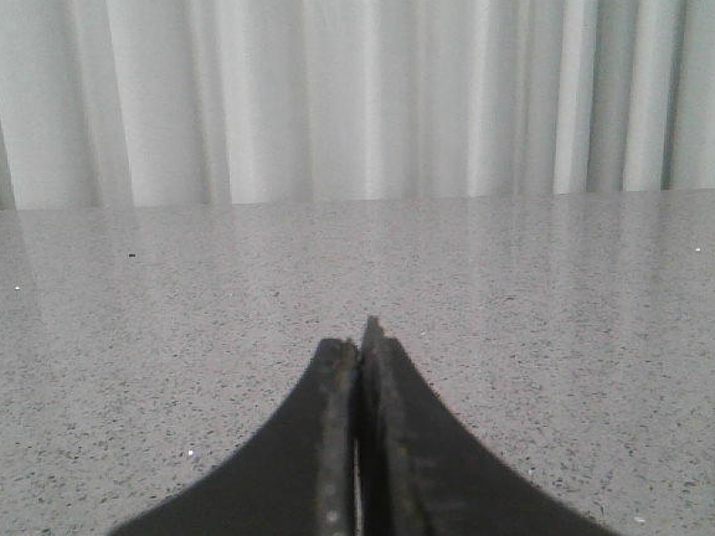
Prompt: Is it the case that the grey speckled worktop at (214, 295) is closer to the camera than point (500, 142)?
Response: yes

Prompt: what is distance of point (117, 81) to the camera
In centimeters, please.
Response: about 71.9 centimeters

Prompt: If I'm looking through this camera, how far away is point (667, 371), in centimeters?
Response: about 34.0 centimeters

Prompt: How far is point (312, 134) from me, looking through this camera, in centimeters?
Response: about 75.7 centimeters

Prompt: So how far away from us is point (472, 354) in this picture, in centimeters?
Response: about 36.8 centimeters

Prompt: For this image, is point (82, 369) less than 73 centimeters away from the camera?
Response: yes

